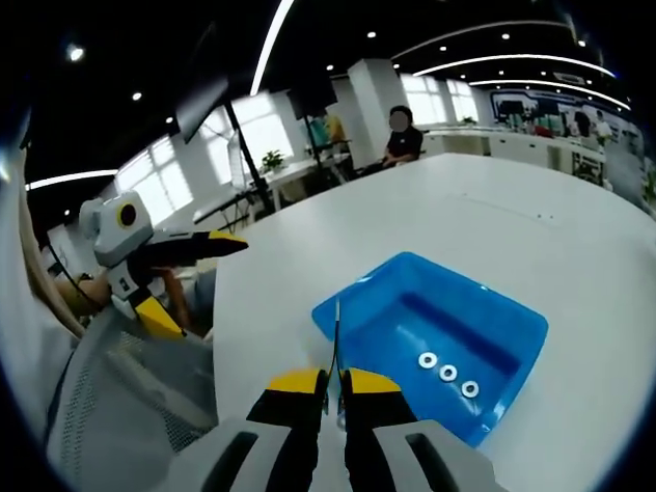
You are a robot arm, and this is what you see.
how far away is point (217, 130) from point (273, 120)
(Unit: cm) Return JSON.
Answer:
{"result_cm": 106.5}
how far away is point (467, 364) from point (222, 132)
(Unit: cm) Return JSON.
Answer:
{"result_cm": 435.5}
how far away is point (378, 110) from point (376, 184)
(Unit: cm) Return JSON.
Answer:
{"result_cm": 320.7}
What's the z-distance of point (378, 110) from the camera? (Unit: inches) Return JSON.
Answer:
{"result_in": 121.1}
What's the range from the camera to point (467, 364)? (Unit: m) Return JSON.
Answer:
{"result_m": 0.137}
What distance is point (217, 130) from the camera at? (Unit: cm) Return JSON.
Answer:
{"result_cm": 324.1}
